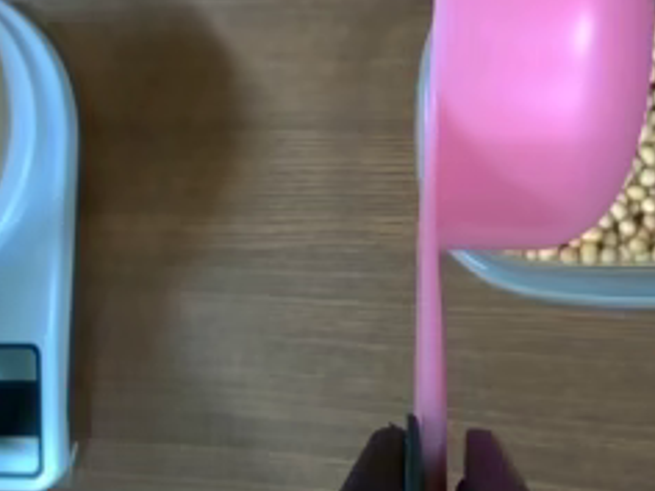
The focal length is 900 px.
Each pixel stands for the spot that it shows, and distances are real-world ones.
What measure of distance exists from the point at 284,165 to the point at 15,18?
13.6 centimetres

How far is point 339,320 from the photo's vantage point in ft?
1.266

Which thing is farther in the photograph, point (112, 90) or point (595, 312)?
point (112, 90)

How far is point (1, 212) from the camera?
1.248 feet

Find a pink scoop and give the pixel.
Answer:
[537,6]

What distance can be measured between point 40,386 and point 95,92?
0.425ft

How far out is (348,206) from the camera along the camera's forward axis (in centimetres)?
38.7

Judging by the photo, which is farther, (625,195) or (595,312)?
(595,312)

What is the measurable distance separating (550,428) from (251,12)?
220 mm

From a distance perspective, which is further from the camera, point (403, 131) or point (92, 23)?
point (92, 23)

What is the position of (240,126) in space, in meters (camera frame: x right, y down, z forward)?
(-0.037, -0.053, 0.401)

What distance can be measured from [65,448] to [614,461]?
22.6 cm

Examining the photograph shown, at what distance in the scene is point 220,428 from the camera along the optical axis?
0.397 metres

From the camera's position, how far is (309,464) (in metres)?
0.386

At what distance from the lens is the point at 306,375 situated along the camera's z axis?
38.9 centimetres

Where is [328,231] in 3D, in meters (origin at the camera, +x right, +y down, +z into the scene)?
(0.002, -0.007, 0.389)

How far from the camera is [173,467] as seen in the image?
0.401 metres

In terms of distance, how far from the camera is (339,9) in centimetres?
39.2
